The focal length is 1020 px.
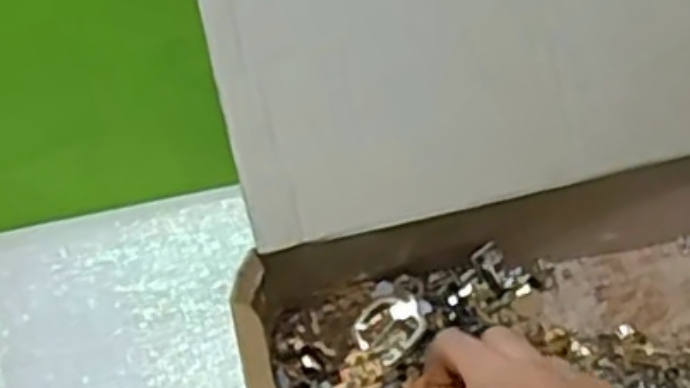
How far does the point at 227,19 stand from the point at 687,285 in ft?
1.149

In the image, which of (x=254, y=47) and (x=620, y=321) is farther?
(x=620, y=321)

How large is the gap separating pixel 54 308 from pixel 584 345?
13.93 inches

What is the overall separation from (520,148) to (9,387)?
1.171 ft

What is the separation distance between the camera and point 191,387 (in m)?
0.660

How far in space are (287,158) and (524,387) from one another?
0.221 metres

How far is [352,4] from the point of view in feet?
1.994

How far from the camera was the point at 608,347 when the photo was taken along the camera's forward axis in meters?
0.639

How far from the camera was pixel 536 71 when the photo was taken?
24.34 inches

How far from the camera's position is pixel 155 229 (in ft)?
2.446

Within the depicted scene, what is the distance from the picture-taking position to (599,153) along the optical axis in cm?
61.7

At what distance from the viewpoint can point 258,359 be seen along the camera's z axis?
544mm

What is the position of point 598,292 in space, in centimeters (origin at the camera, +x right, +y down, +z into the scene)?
(17.0, 6.6, 67.7)

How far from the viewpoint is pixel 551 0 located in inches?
24.33

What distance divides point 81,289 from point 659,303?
1.286ft

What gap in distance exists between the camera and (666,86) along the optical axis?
61.7cm

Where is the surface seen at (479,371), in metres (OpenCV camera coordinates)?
(0.059, 0.077, 0.444)

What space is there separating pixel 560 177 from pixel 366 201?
0.118 meters

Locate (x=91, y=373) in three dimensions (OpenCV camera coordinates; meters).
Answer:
(-0.161, 0.115, 0.672)
